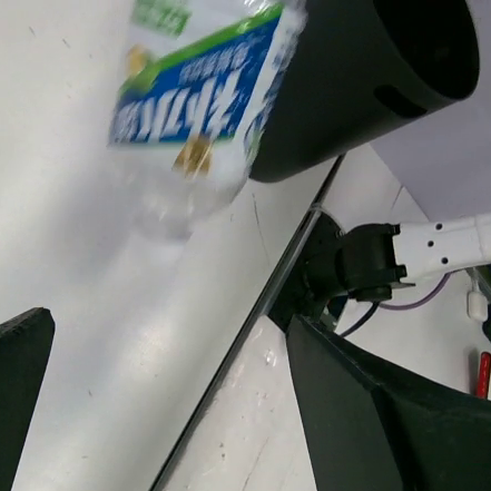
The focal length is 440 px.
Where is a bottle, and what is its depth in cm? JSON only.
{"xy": [206, 61], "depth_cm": 16.0}
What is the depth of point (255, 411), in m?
0.514
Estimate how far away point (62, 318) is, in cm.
41.7
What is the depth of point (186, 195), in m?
0.189
